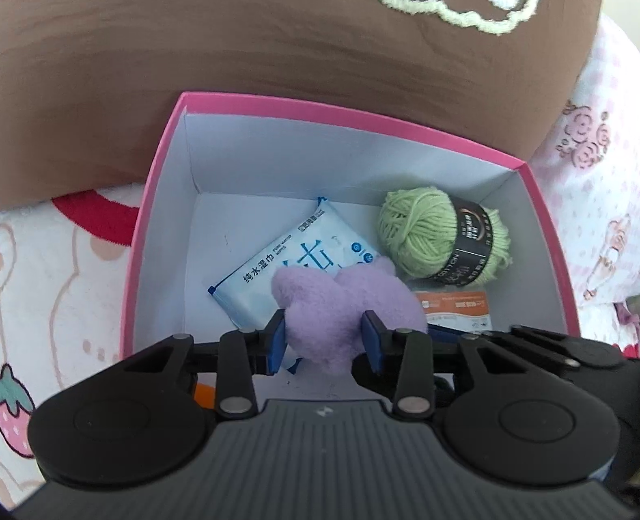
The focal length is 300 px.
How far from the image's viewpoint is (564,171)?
0.774ft

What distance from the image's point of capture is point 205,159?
203mm

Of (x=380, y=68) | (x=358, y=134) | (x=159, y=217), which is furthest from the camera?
(x=358, y=134)

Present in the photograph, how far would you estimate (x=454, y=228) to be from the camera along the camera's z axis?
0.678 ft

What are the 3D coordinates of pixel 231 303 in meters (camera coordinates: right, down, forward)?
(-0.062, 0.031, 0.205)

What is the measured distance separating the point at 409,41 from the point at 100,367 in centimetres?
31.2

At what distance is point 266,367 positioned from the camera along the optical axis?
0.101 meters

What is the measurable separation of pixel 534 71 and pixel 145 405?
29.8 cm

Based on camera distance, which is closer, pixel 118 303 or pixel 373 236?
pixel 118 303

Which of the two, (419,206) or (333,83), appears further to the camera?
(419,206)

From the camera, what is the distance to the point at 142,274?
0.383 ft

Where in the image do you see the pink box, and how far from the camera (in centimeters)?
(158, 190), 13.3 centimeters

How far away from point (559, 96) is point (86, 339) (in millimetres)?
455

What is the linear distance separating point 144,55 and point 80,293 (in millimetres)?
182

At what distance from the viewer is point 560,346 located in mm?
131

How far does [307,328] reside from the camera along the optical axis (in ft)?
0.461

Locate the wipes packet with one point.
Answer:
(248,296)

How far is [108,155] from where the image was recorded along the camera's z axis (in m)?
0.180

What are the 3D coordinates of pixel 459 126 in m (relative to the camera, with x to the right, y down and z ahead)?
(0.108, -0.102, 0.200)
